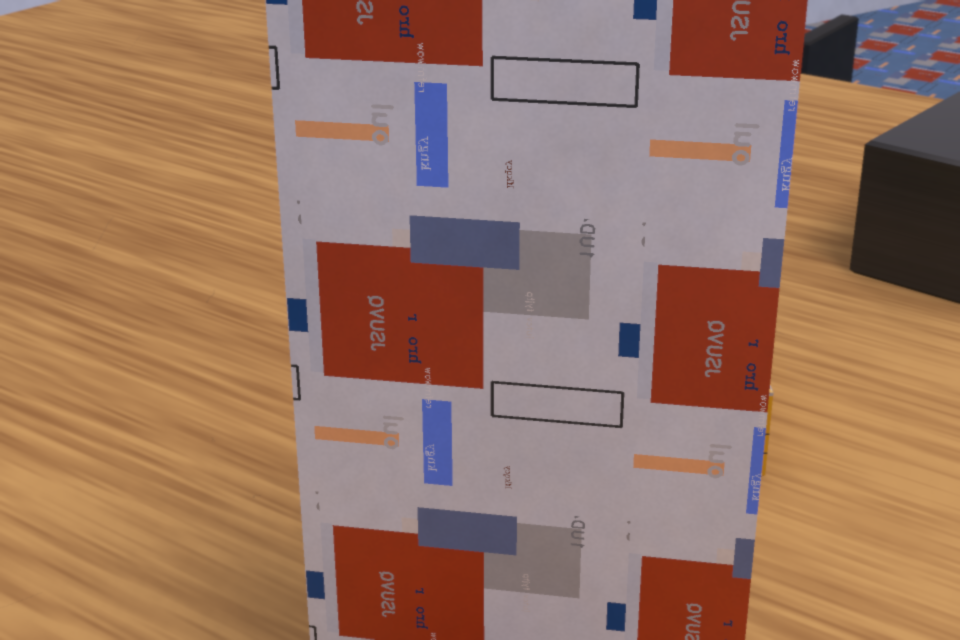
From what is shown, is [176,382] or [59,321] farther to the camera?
[59,321]

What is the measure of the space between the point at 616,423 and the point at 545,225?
39 millimetres

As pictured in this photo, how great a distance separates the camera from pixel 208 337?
48.7 cm

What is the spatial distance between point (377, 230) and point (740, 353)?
65mm

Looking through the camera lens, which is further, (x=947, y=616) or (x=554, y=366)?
(x=947, y=616)

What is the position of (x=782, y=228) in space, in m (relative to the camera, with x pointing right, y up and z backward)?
(0.049, 0.015, -0.233)

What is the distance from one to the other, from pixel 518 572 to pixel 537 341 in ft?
0.16

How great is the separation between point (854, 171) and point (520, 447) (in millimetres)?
408

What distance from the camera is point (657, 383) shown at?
0.25m

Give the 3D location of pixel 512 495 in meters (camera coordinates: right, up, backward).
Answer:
(0.006, -0.032, -0.265)

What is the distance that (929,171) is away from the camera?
0.50 metres

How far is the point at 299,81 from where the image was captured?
0.24m

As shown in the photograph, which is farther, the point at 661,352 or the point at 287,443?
the point at 287,443

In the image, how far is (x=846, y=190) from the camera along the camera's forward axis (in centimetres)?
60.7

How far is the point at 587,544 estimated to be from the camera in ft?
0.88

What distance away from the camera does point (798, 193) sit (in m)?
0.60

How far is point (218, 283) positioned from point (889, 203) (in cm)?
24.2

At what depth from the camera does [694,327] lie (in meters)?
0.24

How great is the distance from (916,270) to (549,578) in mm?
288

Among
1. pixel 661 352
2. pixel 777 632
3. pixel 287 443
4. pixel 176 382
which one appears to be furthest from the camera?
pixel 176 382

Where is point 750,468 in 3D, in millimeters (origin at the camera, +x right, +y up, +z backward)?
(48, -26, -254)

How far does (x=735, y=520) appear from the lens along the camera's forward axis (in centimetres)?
25.9

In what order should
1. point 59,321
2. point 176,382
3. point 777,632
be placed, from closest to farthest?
point 777,632, point 176,382, point 59,321
